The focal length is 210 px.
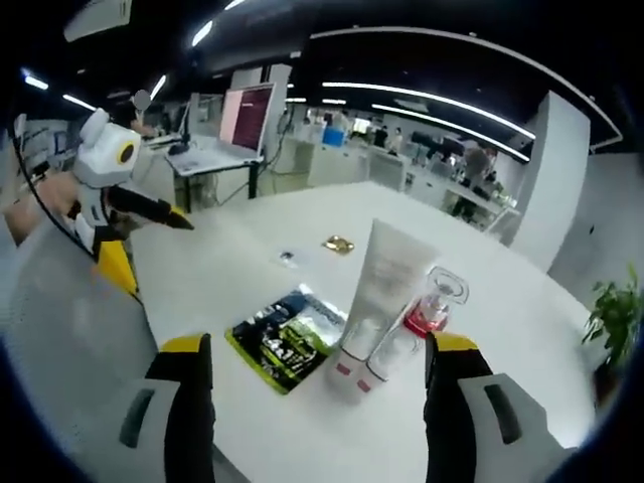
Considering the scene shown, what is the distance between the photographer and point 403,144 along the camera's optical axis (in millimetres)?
4452

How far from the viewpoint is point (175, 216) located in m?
0.247

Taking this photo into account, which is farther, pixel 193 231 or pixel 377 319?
pixel 193 231

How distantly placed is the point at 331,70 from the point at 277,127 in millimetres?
2072

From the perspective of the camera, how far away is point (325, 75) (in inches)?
159.12

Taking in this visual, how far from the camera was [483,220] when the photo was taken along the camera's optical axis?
261.9 centimetres

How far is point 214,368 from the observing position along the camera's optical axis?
201mm

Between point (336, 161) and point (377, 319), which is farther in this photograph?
point (336, 161)

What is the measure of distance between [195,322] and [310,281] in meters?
0.208

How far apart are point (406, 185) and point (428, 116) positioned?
3.082 meters

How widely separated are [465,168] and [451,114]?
59.27 inches

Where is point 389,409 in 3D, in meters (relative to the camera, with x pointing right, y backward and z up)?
(0.085, -0.187, -0.199)

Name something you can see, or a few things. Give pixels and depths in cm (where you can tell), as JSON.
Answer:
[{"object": "red-collared clear-capped bottle", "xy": [427, 307]}, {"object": "tall white tube", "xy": [387, 282], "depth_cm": 17.0}]

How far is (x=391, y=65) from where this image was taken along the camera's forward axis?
295.8 centimetres

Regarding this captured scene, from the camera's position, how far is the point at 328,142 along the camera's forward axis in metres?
2.948

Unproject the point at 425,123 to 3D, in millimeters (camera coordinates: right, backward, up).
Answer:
(2438, -3910, 2739)

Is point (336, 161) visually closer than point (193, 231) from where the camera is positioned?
No

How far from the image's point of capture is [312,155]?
9.759 ft
